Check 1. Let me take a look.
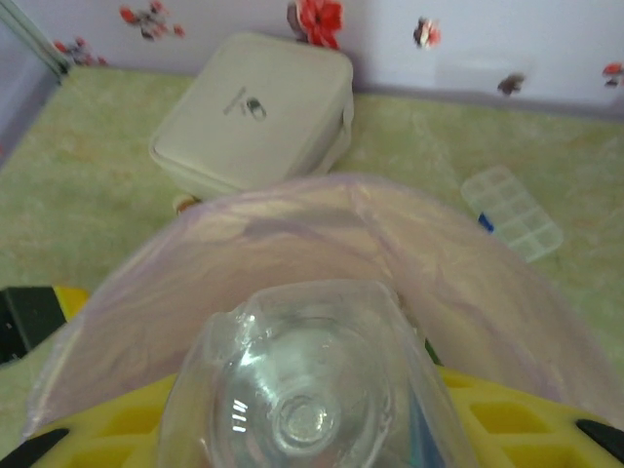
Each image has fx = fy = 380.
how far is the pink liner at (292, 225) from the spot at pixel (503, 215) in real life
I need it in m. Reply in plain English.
The Euclidean distance from the spot at pixel (503, 215) to the pink liner at (292, 225) measures 0.342 m.
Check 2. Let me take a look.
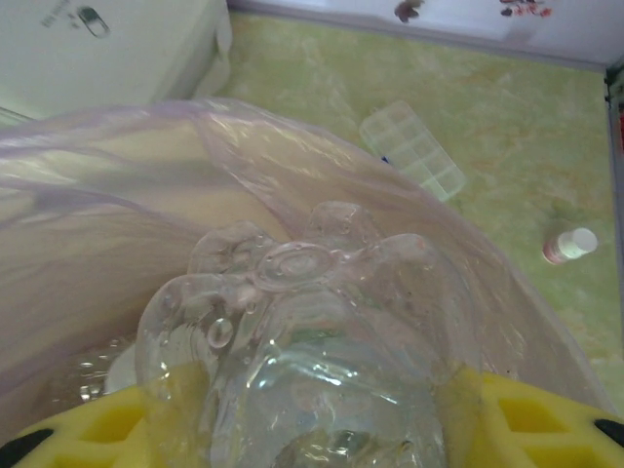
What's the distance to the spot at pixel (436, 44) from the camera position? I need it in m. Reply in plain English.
The depth of the spot at pixel (436, 44) is 0.502 m.
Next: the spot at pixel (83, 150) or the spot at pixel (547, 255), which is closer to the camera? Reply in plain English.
Of the spot at pixel (83, 150) and the spot at pixel (547, 255), the lower depth value goes to the spot at pixel (83, 150).
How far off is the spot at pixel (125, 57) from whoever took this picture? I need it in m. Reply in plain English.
The spot at pixel (125, 57) lies at roughly 0.367 m from the camera.
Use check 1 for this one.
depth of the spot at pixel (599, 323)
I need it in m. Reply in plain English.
The picture puts the spot at pixel (599, 323) at a depth of 0.423 m.
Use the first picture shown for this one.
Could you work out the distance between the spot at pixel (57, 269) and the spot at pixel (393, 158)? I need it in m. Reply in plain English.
The Euclidean distance from the spot at pixel (57, 269) to the spot at pixel (393, 158) measures 0.536 m.
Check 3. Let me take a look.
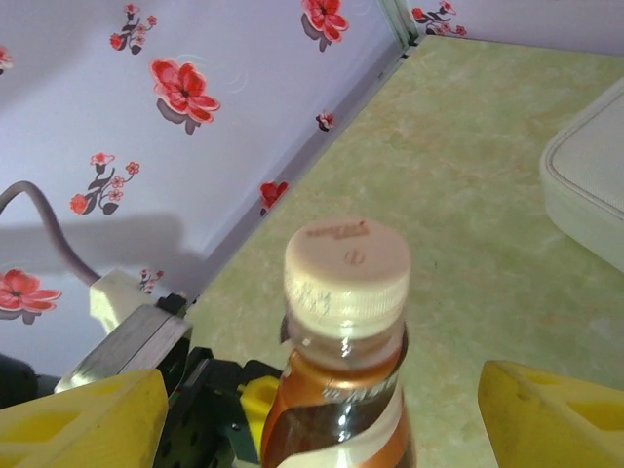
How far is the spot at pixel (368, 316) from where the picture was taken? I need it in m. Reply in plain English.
Along the camera's viewing axis, the spot at pixel (368, 316) is 0.089 m out.
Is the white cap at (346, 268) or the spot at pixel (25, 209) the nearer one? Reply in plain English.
Of the white cap at (346, 268) and the spot at pixel (25, 209), the shallower in depth is the white cap at (346, 268).
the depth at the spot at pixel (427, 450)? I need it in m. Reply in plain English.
The distance between the lens and the spot at pixel (427, 450) is 0.373 m.
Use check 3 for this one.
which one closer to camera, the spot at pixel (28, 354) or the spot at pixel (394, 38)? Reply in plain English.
The nearer to the camera, of the spot at pixel (28, 354) and the spot at pixel (394, 38), is the spot at pixel (28, 354).
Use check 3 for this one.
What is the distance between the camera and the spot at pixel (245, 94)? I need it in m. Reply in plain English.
The spot at pixel (245, 94) appears at a camera distance of 0.633 m.
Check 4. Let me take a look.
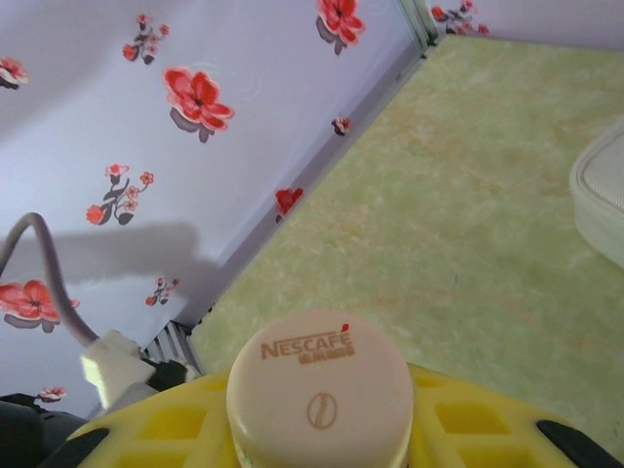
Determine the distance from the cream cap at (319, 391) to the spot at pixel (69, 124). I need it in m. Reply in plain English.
Measured in 3D, the distance from the cream cap at (319, 391) to the spot at pixel (69, 124) is 0.576 m.
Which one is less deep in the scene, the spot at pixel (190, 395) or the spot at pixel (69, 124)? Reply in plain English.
Of the spot at pixel (190, 395) and the spot at pixel (69, 124), the camera is closer to the spot at pixel (190, 395).
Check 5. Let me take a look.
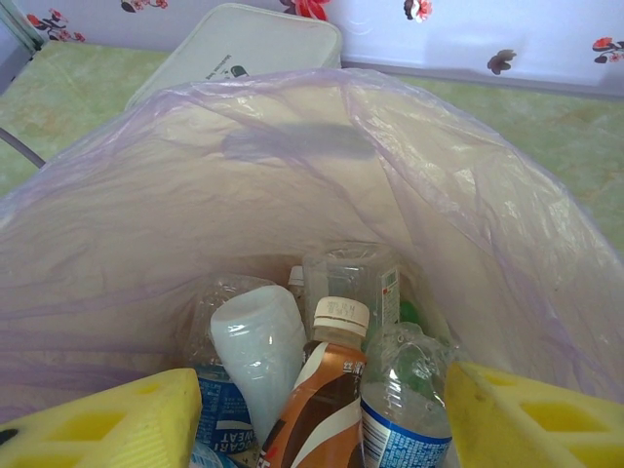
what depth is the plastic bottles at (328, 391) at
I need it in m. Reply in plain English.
From where the picture was taken, the plastic bottles at (328, 391) are about 0.200 m away.
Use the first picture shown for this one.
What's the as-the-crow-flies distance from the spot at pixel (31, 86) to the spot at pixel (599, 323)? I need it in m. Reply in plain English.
The actual distance between the spot at pixel (31, 86) and the spot at pixel (599, 323) is close to 1.058 m.
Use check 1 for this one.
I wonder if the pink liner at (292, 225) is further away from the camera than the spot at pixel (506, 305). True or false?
true
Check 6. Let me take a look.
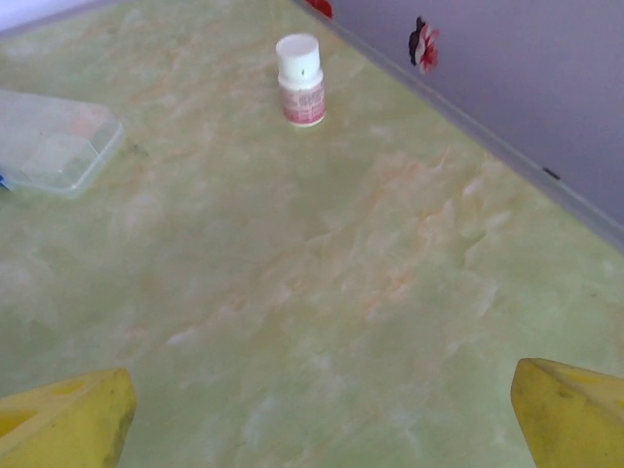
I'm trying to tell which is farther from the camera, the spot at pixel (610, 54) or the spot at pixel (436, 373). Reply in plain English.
In this photo, of the spot at pixel (610, 54) and the spot at pixel (436, 373), the more distant one is the spot at pixel (610, 54).
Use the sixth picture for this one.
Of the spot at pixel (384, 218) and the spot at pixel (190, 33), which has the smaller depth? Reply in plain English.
In the comparison between the spot at pixel (384, 218) and the spot at pixel (190, 33), the closer to the camera is the spot at pixel (384, 218).
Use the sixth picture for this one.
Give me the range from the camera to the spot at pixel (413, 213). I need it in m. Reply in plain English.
The range from the camera to the spot at pixel (413, 213) is 0.215 m.
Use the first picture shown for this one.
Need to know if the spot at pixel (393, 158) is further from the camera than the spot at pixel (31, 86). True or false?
false
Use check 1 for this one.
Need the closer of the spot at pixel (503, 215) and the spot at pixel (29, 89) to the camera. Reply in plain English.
The nearer to the camera, of the spot at pixel (503, 215) and the spot at pixel (29, 89), is the spot at pixel (503, 215).
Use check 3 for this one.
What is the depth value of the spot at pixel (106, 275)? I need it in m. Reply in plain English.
The z-distance from the camera to the spot at pixel (106, 275) is 0.174 m.
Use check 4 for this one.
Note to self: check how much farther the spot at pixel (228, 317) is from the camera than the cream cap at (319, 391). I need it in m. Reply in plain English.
Compared with the cream cap at (319, 391), the spot at pixel (228, 317) is farther from the lens by 0.575 m.
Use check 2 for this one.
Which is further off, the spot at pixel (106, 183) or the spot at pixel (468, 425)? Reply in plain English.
Comparing the spot at pixel (106, 183) with the spot at pixel (468, 425), the object at greater depth is the spot at pixel (106, 183).
